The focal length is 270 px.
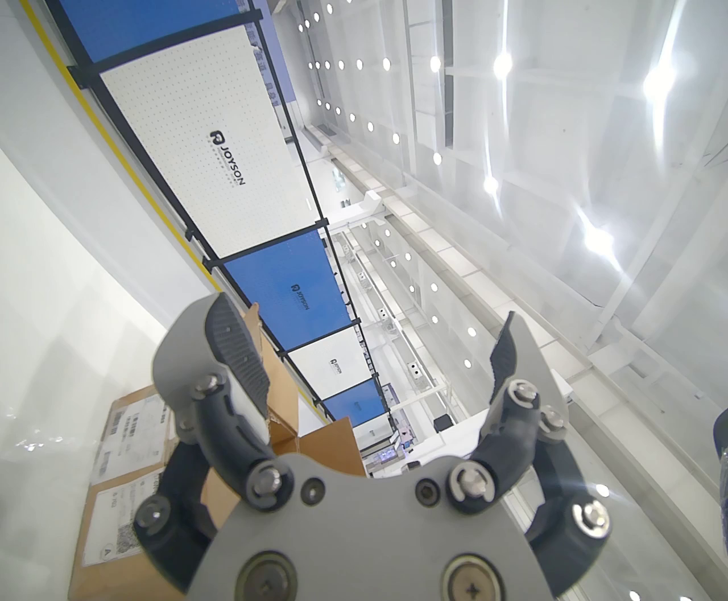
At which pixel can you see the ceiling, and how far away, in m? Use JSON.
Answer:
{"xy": [513, 141], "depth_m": 7.499}

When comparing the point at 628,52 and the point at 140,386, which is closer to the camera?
the point at 140,386

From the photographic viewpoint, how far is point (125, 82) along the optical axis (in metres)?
1.537

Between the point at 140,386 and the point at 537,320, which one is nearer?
the point at 140,386

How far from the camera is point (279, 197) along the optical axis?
7.532 feet

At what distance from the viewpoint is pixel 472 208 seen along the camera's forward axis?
32.193 feet

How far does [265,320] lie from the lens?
3062 millimetres

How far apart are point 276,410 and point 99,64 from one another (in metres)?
2.360

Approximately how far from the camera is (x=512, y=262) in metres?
8.843

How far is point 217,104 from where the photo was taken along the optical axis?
1.776 metres

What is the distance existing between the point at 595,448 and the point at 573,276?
472.0 cm

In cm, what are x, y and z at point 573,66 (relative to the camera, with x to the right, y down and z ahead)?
(429.7, -500.3, 531.2)

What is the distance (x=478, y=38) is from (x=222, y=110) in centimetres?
861.2

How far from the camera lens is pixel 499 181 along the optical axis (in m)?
8.370

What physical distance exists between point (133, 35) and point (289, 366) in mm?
3340

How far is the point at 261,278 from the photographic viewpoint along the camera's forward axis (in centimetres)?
271.3

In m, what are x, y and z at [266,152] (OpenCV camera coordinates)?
(-0.820, -1.140, 2.062)

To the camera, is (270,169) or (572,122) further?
(572,122)
